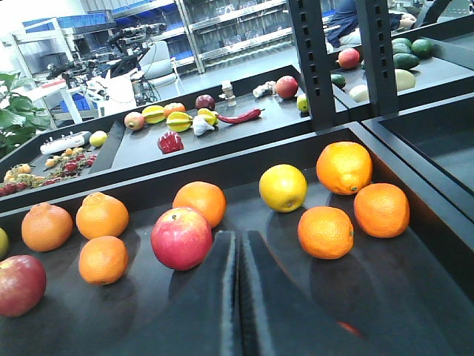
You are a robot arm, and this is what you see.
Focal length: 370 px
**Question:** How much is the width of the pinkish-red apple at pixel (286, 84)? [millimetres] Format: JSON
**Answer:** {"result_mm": 75}

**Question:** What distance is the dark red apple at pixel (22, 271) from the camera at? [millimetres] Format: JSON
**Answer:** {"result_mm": 587}

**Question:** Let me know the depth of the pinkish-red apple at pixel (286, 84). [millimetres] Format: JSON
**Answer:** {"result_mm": 1270}

